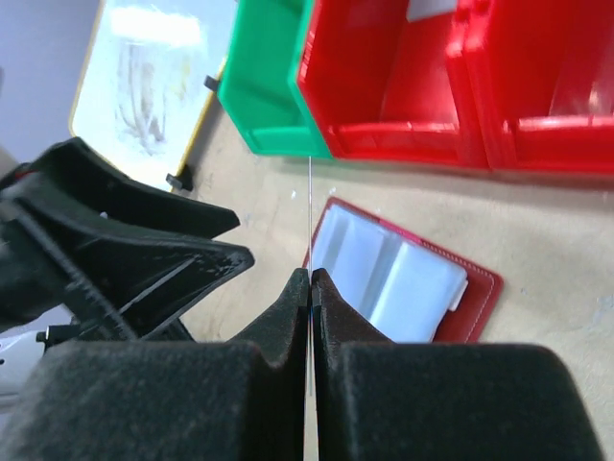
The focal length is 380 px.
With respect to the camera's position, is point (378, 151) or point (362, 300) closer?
point (378, 151)

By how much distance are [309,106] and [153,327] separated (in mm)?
171

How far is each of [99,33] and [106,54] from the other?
2.9 cm

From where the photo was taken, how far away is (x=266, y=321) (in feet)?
0.302

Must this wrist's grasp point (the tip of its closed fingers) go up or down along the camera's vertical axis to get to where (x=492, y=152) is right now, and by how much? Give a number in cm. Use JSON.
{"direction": "up", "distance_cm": 5.6}

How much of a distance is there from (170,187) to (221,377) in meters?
0.559

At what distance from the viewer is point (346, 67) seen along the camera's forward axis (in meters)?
0.261

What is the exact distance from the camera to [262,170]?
0.416 metres

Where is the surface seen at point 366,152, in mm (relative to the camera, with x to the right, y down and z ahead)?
(36, -56, 254)

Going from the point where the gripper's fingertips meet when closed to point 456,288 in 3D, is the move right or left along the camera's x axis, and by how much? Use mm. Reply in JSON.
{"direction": "right", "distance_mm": 82}

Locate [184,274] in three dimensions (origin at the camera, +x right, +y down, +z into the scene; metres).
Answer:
(-0.072, 0.022, 0.212)

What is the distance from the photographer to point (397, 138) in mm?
225

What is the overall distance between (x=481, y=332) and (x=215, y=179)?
39.0 centimetres

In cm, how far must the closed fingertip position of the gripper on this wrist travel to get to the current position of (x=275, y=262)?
23.0

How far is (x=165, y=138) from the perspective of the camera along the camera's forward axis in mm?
532

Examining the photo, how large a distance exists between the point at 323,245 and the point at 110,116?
0.439 meters

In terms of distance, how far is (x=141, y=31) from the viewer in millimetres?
504

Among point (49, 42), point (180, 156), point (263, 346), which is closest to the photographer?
point (263, 346)

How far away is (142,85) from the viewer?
1.720 feet

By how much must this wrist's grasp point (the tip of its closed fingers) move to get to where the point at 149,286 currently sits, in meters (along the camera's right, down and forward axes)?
(-0.088, 0.012, 0.055)

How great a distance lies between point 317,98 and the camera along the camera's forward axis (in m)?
0.252

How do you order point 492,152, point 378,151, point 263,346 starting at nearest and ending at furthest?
point 263,346
point 492,152
point 378,151

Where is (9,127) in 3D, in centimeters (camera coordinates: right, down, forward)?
(-46.4, -16.5, 56.8)

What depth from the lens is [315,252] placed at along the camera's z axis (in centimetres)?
31.5

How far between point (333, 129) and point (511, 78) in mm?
120

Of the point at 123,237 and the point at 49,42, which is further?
the point at 49,42
